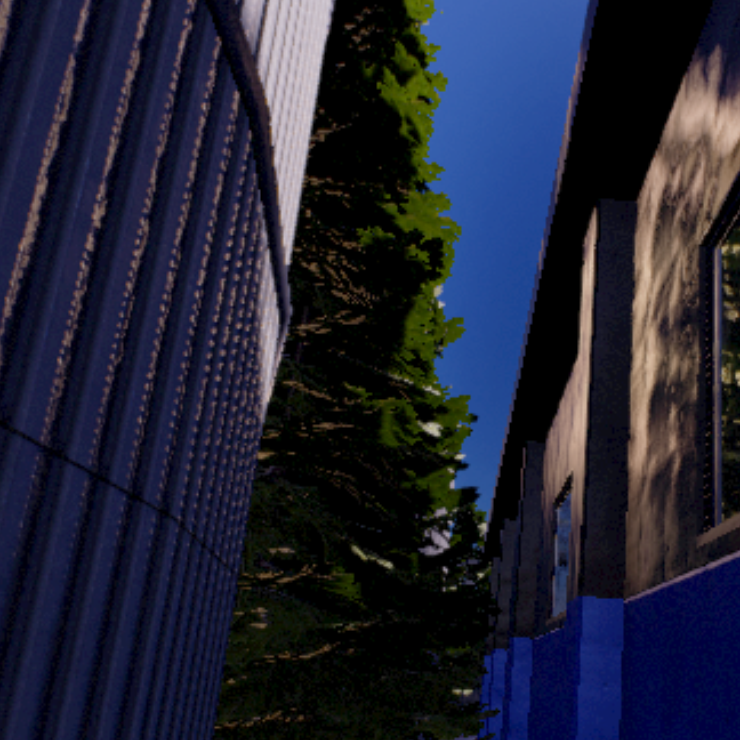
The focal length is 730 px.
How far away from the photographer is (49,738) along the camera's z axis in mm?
1502

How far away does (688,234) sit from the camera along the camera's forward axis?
6.48 meters

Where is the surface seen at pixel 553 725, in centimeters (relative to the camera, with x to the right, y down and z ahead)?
(315, 614, 1151)

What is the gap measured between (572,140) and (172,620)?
767cm

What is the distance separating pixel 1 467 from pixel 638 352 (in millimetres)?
7658

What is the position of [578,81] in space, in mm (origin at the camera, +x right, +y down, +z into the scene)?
(2255, -2972, 8011)

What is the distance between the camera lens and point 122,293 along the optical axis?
5.83ft

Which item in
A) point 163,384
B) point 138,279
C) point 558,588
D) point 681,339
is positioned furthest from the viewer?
point 558,588

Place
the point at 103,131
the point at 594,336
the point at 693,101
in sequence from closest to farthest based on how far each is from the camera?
the point at 103,131
the point at 693,101
the point at 594,336

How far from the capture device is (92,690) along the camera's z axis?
5.47 ft

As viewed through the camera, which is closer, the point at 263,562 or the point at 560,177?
the point at 560,177

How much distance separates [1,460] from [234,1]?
148cm

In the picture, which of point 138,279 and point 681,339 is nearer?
point 138,279

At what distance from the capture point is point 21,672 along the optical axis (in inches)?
55.7

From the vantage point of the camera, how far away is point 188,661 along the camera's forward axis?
97.3 inches

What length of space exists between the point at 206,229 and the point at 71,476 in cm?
92

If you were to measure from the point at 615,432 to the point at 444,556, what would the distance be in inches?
267

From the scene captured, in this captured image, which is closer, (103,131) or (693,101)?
(103,131)

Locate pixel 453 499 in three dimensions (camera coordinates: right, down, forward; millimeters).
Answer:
(1803, 2774, 15181)

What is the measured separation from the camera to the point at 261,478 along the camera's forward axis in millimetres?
10356

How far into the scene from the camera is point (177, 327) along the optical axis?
208 centimetres

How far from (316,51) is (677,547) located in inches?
171

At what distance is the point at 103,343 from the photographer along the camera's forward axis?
5.58 ft
